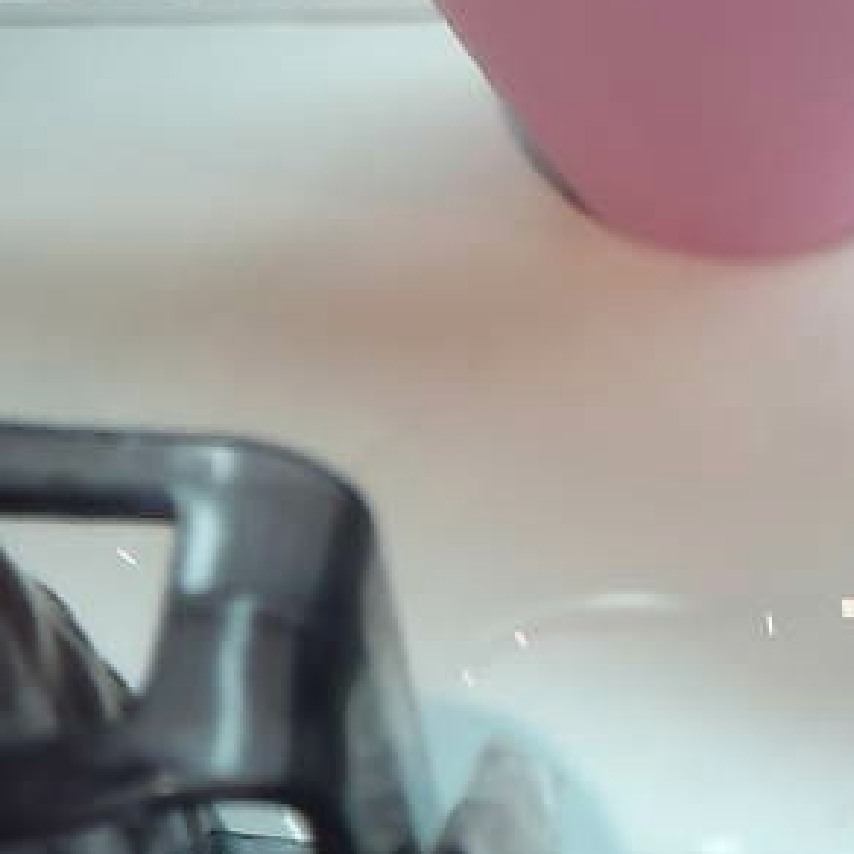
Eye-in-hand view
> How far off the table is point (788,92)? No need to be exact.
Approximately 0.05 m
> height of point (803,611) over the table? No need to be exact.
Approximately 0.00 m
